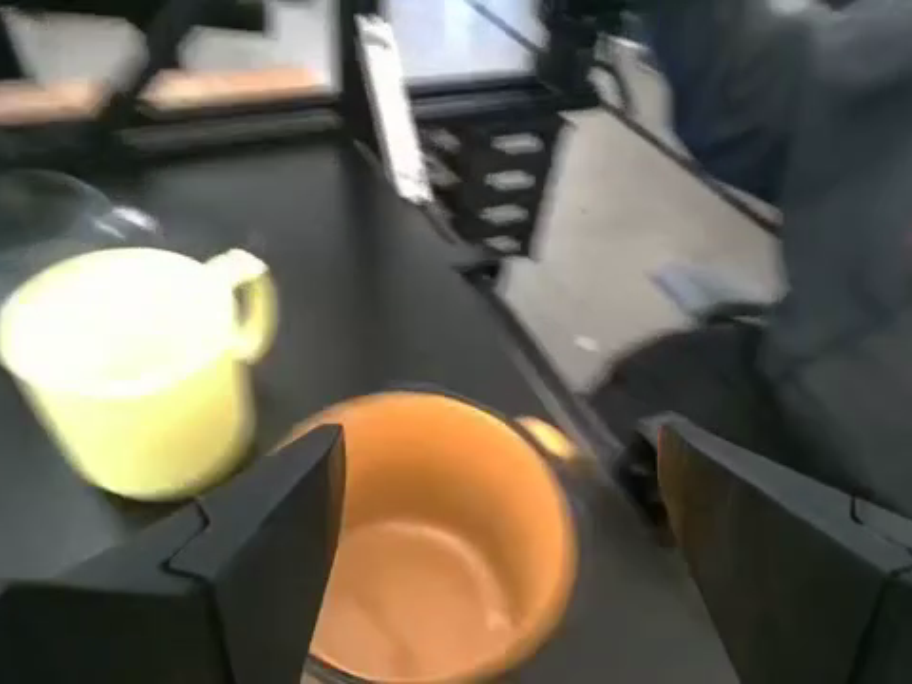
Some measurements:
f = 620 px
Is the width of the yellow mug at (122,335) under 60 millimeters? No.
Without touching the camera, which way should the yellow mug at (122,335) be moved sideways so that it's centred horizontally in the frame? right
Which horizontal direction does the yellow mug at (122,335) take toward the orange-brown handled ceramic mug at (409,559) in this image, right or left? right
If the robot picked up the yellow mug at (122,335) and carried it over to the orange-brown handled ceramic mug at (409,559), would it move up or down in the image? down
